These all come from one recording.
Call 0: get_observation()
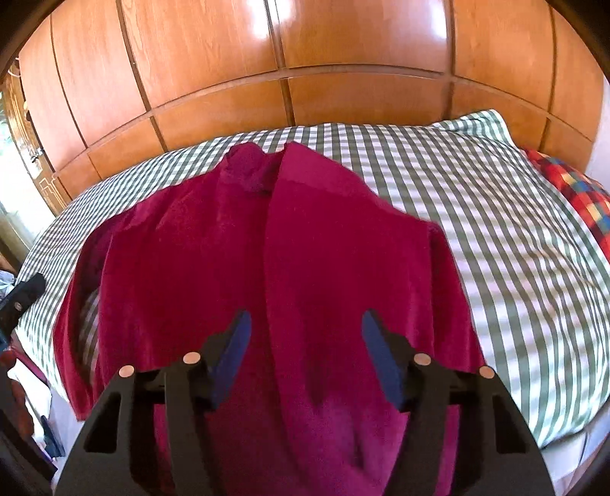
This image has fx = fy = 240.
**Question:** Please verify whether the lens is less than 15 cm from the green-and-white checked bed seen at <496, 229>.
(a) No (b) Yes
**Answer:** (a) No

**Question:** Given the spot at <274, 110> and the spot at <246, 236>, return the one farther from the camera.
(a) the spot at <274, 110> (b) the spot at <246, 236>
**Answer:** (a) the spot at <274, 110>

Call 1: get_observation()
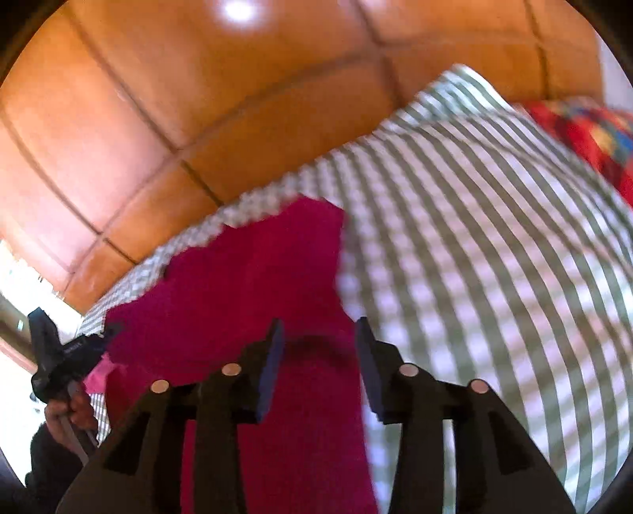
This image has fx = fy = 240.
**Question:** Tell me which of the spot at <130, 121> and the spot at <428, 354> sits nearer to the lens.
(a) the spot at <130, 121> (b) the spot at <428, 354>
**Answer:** (b) the spot at <428, 354>

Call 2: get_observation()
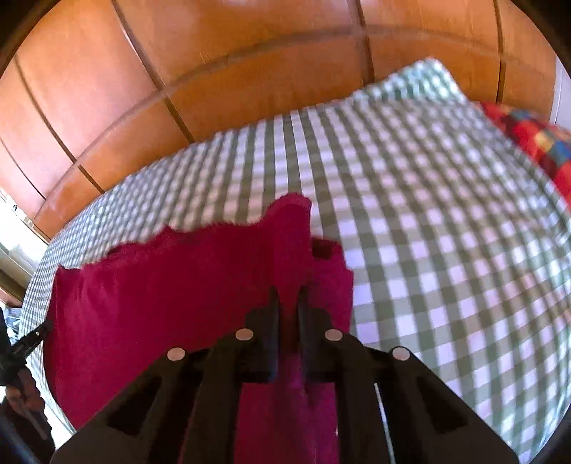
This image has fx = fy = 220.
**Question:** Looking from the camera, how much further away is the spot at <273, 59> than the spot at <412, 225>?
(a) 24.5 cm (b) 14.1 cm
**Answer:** (b) 14.1 cm

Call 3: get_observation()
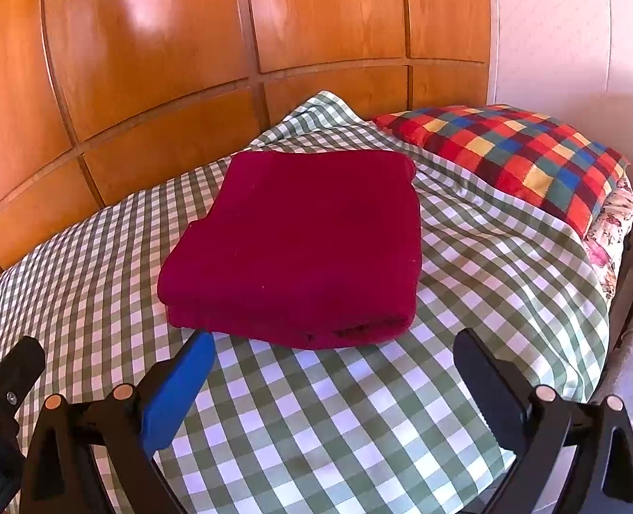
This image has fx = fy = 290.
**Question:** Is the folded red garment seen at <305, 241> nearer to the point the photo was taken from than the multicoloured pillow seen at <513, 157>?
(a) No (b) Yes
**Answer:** (b) Yes

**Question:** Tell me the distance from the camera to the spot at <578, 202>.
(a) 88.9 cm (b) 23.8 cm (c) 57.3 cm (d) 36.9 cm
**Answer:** (b) 23.8 cm

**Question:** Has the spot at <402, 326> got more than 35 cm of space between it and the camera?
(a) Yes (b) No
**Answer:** (b) No

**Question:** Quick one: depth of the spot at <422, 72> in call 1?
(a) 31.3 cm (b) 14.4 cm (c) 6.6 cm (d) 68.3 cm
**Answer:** (a) 31.3 cm

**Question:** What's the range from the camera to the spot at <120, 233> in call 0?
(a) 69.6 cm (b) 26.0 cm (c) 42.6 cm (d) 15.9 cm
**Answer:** (b) 26.0 cm

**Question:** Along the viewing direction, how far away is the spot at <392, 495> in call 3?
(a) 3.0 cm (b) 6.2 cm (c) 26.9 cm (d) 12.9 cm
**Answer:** (d) 12.9 cm

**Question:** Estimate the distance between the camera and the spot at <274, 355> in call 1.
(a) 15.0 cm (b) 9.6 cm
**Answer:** (b) 9.6 cm

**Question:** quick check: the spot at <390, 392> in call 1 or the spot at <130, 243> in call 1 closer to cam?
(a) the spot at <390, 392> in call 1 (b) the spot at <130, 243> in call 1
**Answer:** (a) the spot at <390, 392> in call 1

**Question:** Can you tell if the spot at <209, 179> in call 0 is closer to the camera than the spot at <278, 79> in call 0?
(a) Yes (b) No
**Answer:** (a) Yes

